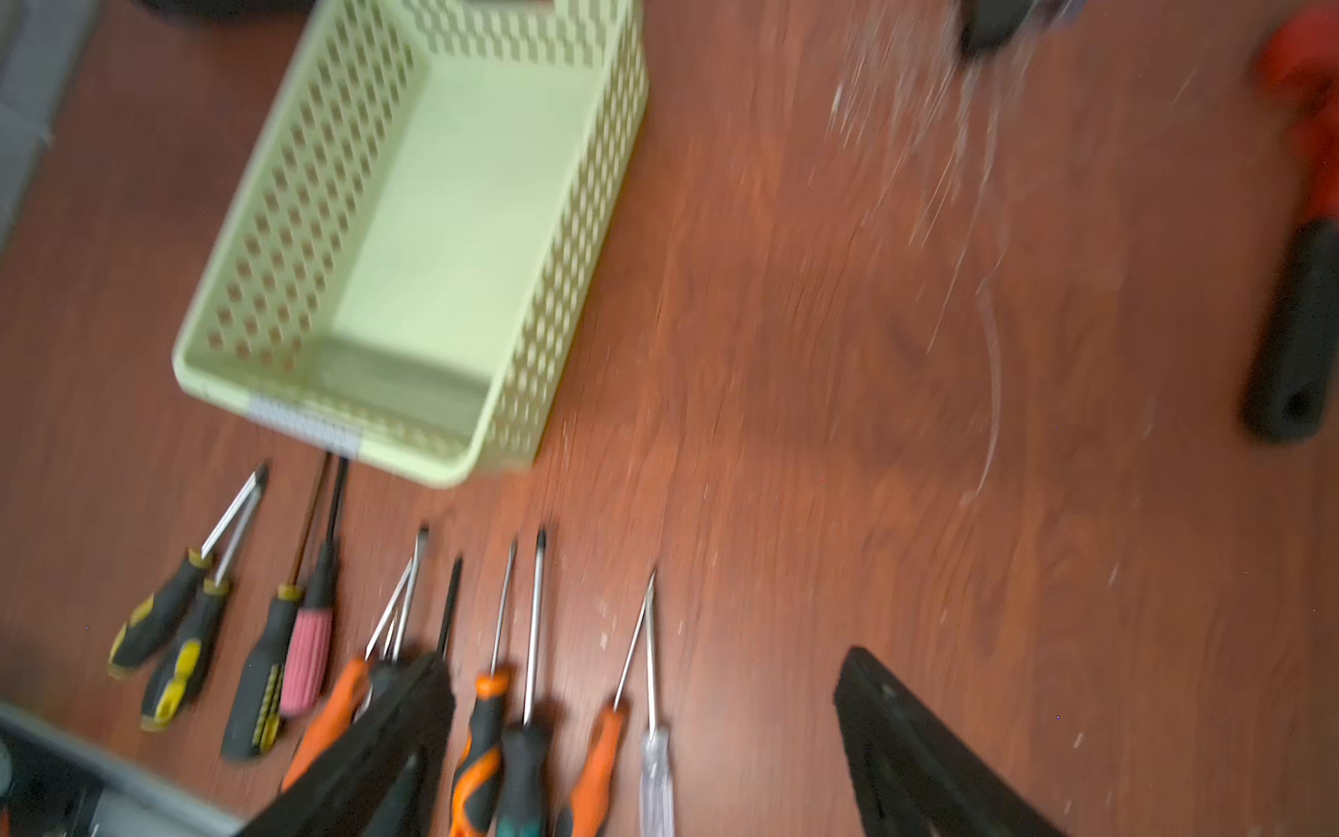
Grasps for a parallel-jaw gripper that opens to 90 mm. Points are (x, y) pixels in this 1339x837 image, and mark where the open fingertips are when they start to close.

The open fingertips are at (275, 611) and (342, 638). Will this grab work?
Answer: Yes

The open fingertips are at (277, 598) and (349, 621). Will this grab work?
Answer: Yes

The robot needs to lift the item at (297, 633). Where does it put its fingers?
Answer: [[267, 580], [365, 636]]

